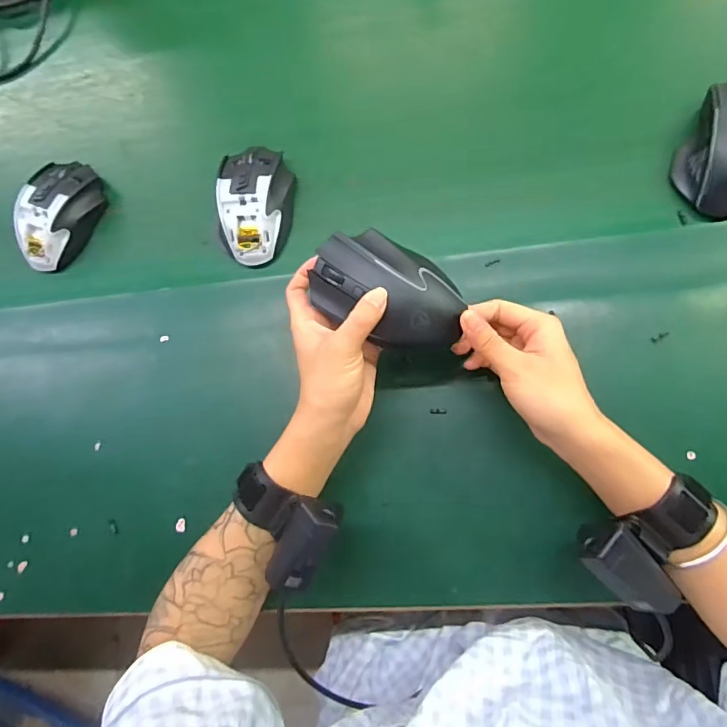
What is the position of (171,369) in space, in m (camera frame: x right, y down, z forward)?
(-0.186, 0.006, 0.475)

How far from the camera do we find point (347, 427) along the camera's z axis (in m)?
0.360

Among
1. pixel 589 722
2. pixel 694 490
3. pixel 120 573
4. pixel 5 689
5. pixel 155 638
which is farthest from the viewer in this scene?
pixel 5 689

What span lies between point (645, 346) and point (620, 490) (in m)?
0.139

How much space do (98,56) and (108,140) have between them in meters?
0.126

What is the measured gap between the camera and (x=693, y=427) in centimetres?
38.9

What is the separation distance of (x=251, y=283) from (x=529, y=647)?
1.317 ft

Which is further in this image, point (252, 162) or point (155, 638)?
point (252, 162)

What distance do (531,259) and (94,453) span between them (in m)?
0.445

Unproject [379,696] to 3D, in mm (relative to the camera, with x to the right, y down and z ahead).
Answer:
(15, 315, 465)

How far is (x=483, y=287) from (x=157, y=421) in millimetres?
329

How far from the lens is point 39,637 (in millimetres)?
1243

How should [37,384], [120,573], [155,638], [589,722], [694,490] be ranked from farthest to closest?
[37,384], [120,573], [155,638], [694,490], [589,722]

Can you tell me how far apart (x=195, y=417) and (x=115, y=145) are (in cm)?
31.9

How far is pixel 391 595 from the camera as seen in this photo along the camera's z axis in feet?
1.323

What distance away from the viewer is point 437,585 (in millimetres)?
403

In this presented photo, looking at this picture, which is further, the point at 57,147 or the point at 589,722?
the point at 57,147

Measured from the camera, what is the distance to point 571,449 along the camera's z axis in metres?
0.338

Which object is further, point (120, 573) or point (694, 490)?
point (120, 573)

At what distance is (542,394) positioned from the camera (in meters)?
0.336

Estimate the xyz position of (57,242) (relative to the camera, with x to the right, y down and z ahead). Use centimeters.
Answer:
(-31.1, -12.3, 49.7)

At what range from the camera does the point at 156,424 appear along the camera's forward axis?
46.7cm

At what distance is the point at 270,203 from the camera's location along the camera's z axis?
0.454m
